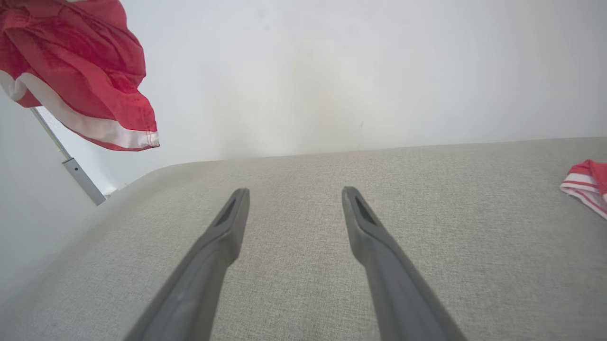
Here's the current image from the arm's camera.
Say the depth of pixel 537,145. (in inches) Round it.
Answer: approximately 13 in
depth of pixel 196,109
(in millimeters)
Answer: approximately 673 mm
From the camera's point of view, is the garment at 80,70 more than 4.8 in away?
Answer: yep
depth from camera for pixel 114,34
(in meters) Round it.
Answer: approximately 0.30 m
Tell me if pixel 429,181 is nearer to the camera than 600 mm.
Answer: yep
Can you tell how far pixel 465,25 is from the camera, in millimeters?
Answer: approximately 406 mm
